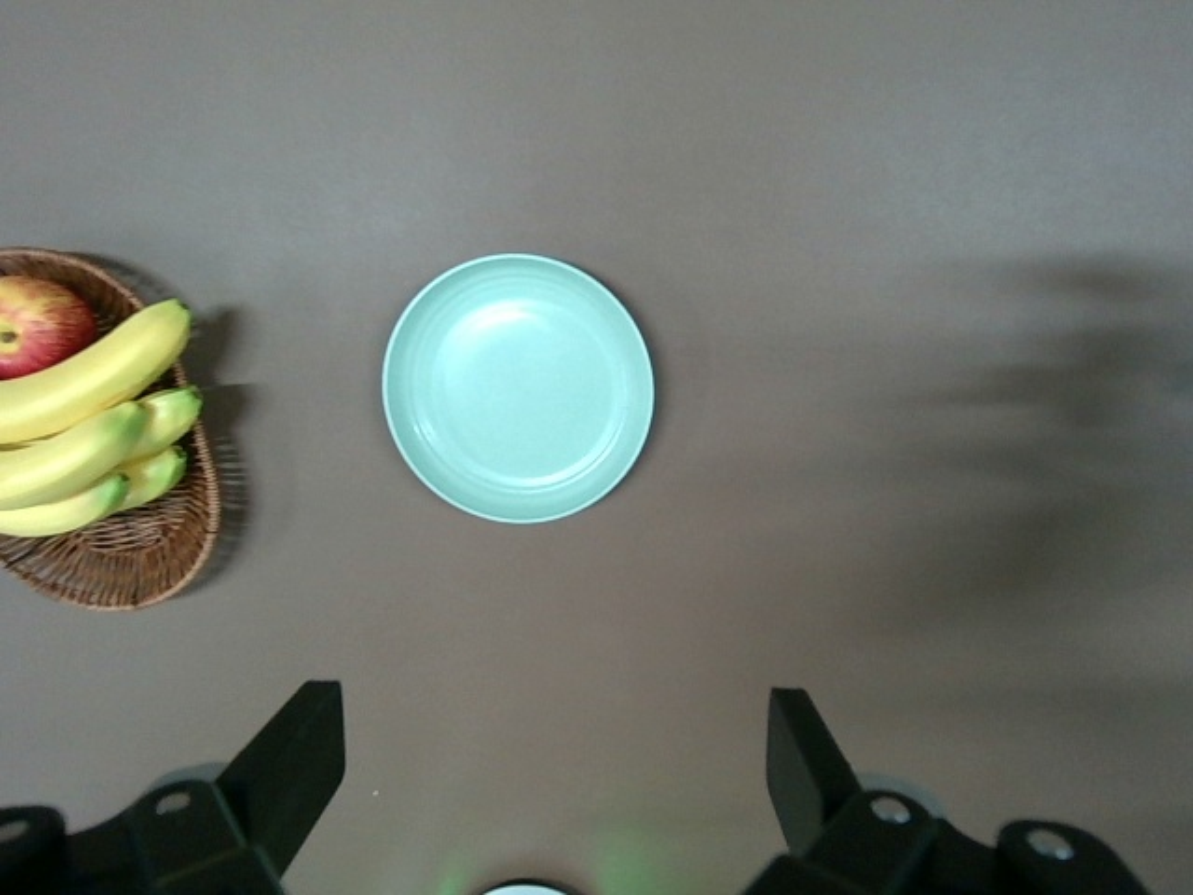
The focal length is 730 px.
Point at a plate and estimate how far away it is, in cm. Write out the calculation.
Position in the image: (515, 377)
Endpoints: (383, 388), (653, 388)
Size in the image = 653 − 383 = 270 px
True size ≈ 19.8 cm
Distance from the camera = focal length × true size / size in the image = 730 × 19.8 / 270 = 53.5 cm
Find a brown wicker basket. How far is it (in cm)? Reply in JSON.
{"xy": [131, 560], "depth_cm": 58.4}
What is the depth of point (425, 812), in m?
0.651
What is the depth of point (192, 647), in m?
0.615
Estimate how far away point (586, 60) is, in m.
0.495
